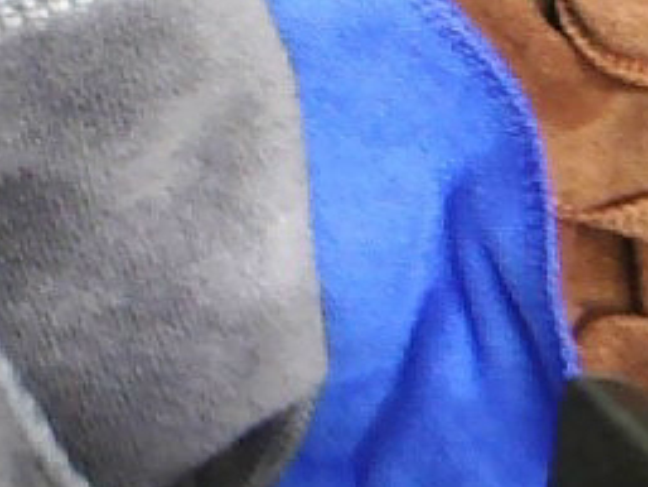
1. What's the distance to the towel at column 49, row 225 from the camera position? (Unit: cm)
17.7 centimeters.
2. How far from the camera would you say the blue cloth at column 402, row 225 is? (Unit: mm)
267 millimeters.
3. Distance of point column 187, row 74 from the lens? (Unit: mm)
179 millimeters.
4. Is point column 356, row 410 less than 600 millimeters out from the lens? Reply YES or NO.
YES.
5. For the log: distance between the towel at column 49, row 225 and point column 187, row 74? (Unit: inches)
1.2 inches.
